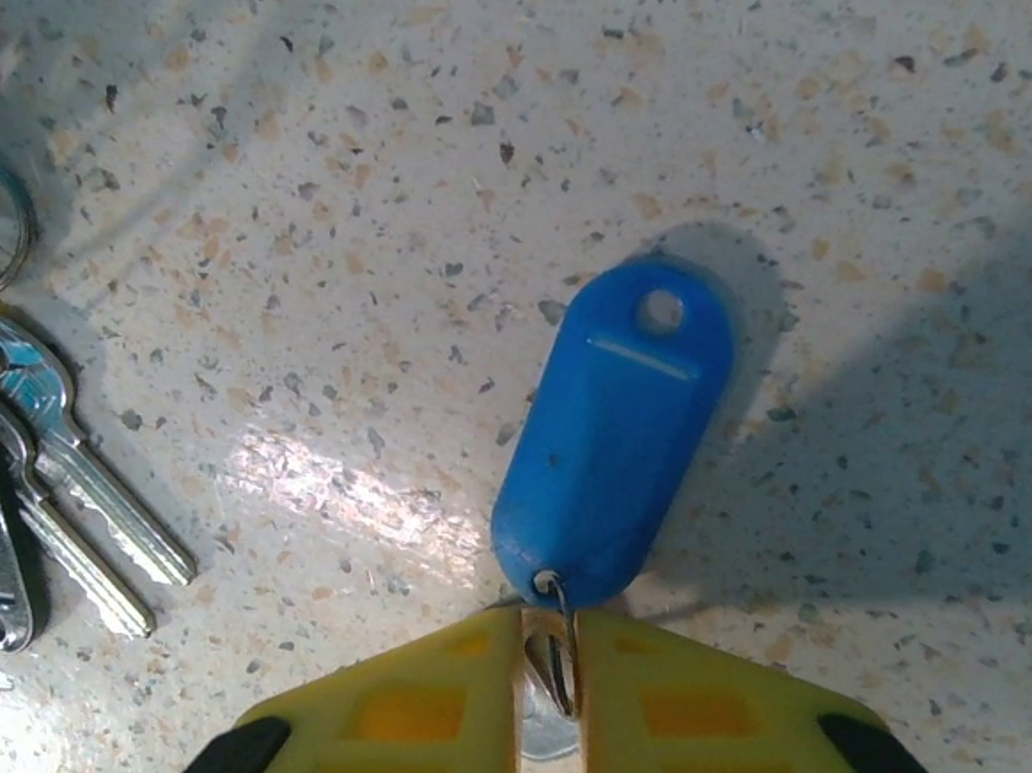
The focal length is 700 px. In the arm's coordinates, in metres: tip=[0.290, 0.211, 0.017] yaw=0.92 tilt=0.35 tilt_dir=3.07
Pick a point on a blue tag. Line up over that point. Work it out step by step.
Blue tag: at (616, 415)
Going straight down, the gripper lands at: (553, 630)
Gap right in the image ≈ 0.009 m
Gap up in the image ≈ 0.032 m
Image right, in the arm's axes = (cos(yaw), sin(yaw)) = (cos(0.92), sin(0.92)) = (0.606, 0.796)
Image up, in the arm's axes = (-sin(yaw), cos(yaw)) = (-0.796, 0.606)
Move = gap right * image right + gap up * image up = 0.009 * (0.606, 0.796) + 0.032 * (-0.796, 0.606) = (-0.020, 0.027) m
Goal = tip + move = (0.290, 0.211) + (-0.020, 0.027) = (0.270, 0.238) m
Length of the move = sqrt((-0.020)^2 + 0.027^2) = 0.034 m
Lined up before moving (within 0.02 m)? 0.034 >= 0.02, so no
